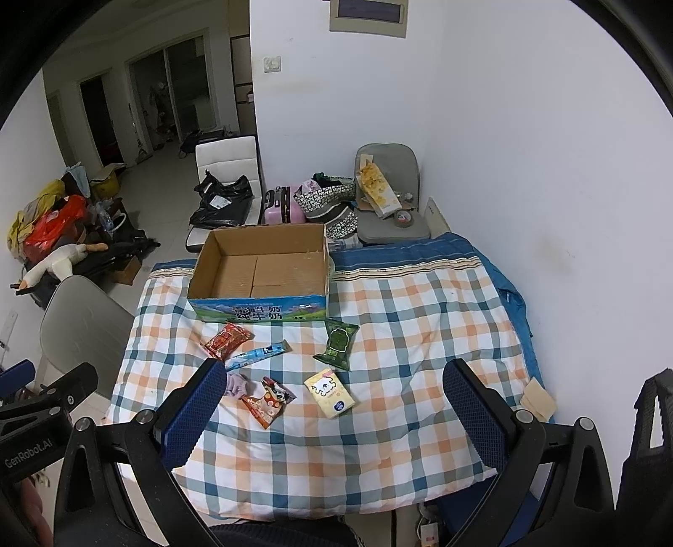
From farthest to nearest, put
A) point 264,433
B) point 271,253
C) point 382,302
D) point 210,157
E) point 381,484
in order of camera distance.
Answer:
point 210,157
point 271,253
point 382,302
point 264,433
point 381,484

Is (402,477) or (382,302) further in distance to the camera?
(382,302)

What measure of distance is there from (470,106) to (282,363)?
44.38 inches

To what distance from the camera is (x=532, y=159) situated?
0.51 metres

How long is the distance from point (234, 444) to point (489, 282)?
0.77m

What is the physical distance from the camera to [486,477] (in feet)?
1.19

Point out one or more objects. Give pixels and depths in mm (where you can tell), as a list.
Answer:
- yellow tissue pack (332, 392): 482 mm
- red snack pack (228, 340): 562 mm
- white wall (547, 168)
- empty cardboard box (263, 269): 727 mm
- blue stick pack (259, 354): 546 mm
- purple cloth (238, 385): 489 mm

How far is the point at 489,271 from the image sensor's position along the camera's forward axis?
27.69 inches

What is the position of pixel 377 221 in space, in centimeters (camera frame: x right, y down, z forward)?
(23.4, -34.9, 137.7)

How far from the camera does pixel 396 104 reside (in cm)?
112.2

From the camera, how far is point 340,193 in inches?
53.57

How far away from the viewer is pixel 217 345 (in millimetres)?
551

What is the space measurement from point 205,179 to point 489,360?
1.58 m

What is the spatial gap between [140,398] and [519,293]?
1080 mm

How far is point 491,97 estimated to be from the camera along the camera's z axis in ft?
1.98

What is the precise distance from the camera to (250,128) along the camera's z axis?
11.094ft

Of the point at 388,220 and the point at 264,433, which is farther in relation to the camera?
the point at 388,220

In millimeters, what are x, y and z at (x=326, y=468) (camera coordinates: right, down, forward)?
(-16, 353, 411)
